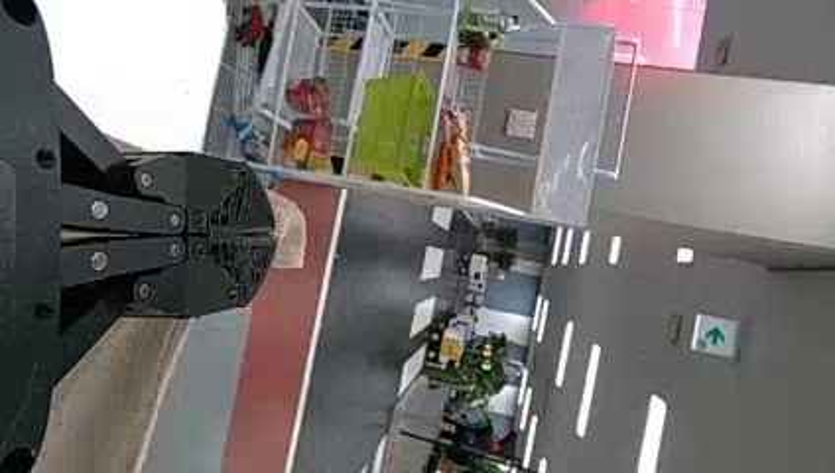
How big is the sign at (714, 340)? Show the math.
Physical span ≈ 22.9 cm
Edges: (712, 354), (719, 317)
Apparent span = √((719 - 712)² + (354 - 317)²) = 38 px
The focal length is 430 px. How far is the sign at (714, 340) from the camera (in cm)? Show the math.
Depth = focal length · physical span / apparent span = 430 · 22.9 / 38 = 259.1 cm
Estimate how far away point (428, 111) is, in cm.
153.1
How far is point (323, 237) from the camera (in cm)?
297.5
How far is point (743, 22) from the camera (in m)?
3.468
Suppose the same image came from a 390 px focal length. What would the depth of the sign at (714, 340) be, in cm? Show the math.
Depth = focal length · physical span / apparent span = 390 · 22.9 / 38 = 235.0 cm
